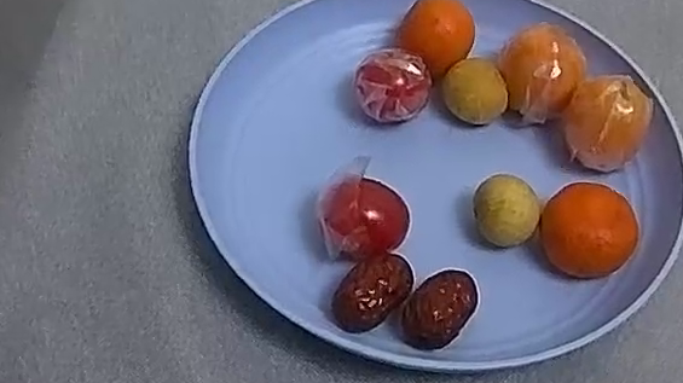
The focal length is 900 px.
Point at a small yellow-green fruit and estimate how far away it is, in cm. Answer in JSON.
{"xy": [505, 210], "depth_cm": 32.0}
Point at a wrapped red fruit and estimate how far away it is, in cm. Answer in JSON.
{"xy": [364, 216], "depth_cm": 32.2}
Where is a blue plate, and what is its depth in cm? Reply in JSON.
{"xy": [279, 135], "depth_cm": 36.8}
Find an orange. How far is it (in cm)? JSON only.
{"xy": [590, 228], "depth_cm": 30.6}
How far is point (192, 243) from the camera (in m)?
0.341
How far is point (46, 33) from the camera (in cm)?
39.6
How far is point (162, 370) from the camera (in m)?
0.308
